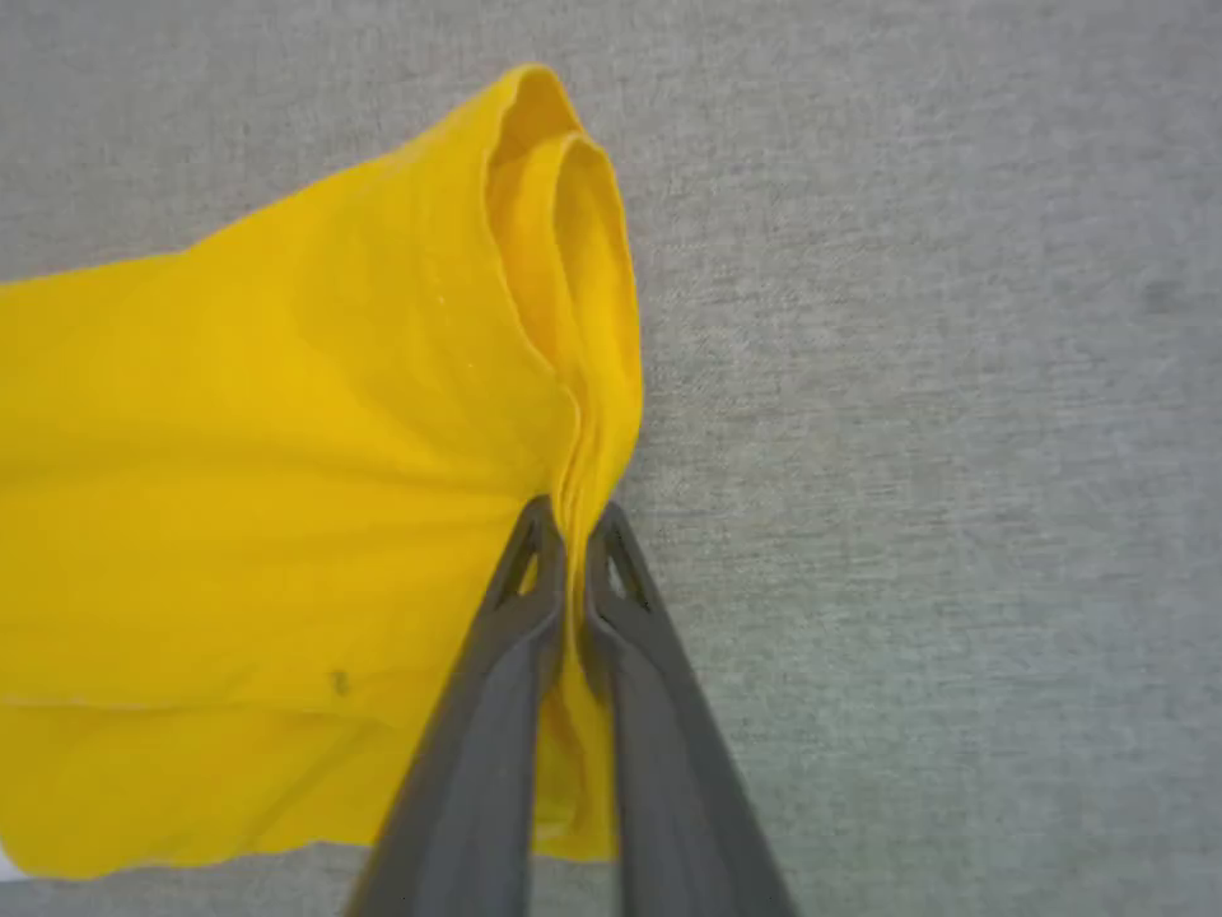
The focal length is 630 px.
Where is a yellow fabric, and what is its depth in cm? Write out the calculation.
Location: (154, 590)
Opposite edges: (68, 274), (300, 845)
Span in pixels = sqrt((300 - 68)^2 + (845 - 274)^2) = 616 px
True span ≈ 12.4 cm
Depth = focal length * true span / span in pixels = 630 * 12.4 / 616 = 12.7 cm
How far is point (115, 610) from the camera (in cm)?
11.9
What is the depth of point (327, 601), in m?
0.112
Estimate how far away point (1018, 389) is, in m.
0.102
